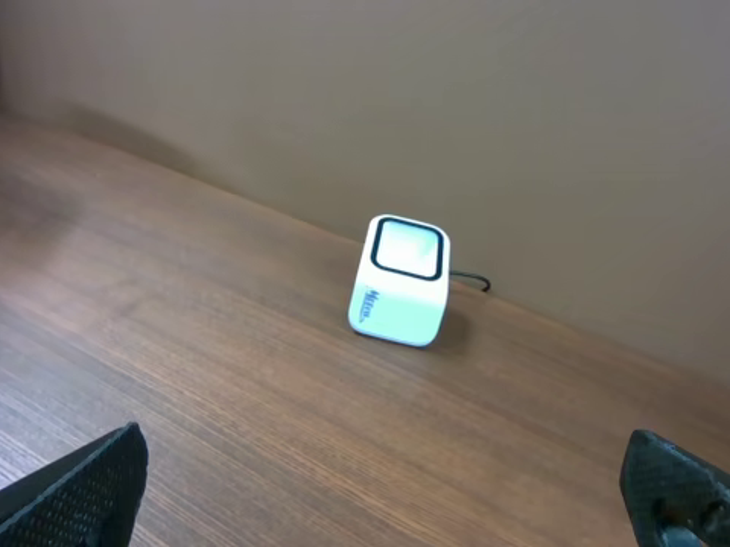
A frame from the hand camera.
Question: From the camera's point of view, is pixel (288, 499) more than 500 mm away?
A: Yes B: No
Answer: B

Question: From the camera's point of view, is pixel (612, 520) more than 800 mm away?
A: No B: Yes
Answer: A

Question: From the camera's point of view, is pixel (31, 456) more than 500 mm away?
A: No B: Yes
Answer: A

Question: From the camera's point of view, is pixel (300, 152) more than 360 mm away?
A: No B: Yes
Answer: B

Question: From the camera's point of view, is pixel (6, 70) more than 1700 mm away?
A: Yes B: No
Answer: B

